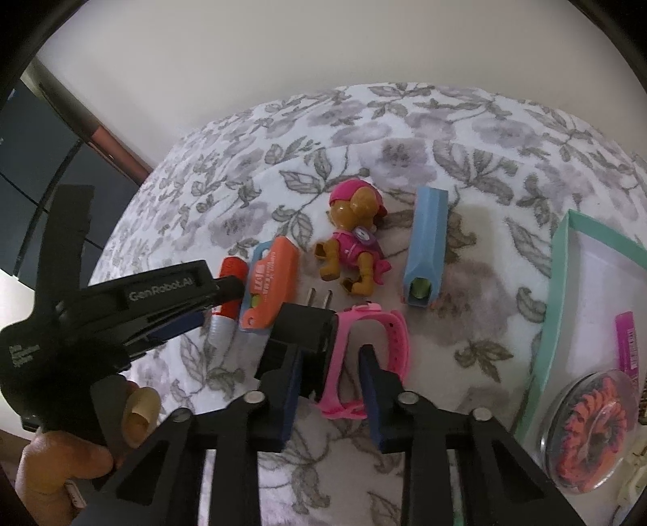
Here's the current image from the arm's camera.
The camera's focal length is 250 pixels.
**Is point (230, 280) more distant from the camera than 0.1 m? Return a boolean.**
true

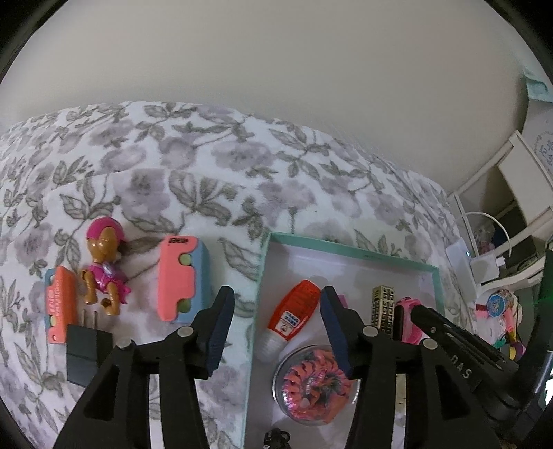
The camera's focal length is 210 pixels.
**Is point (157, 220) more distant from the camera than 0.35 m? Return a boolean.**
false

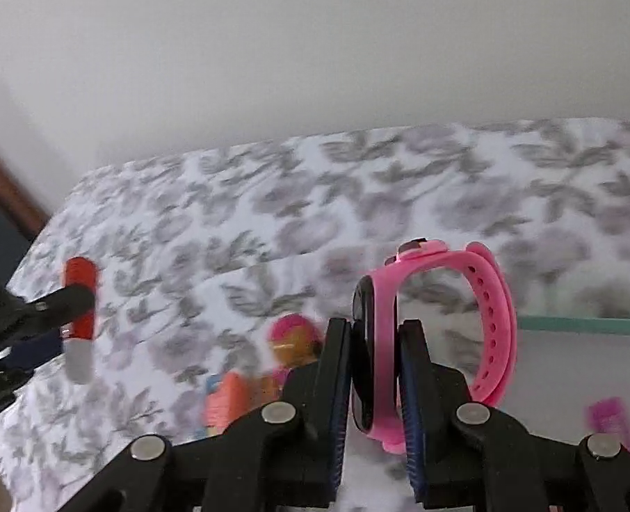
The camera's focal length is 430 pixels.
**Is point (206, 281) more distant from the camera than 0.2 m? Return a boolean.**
true

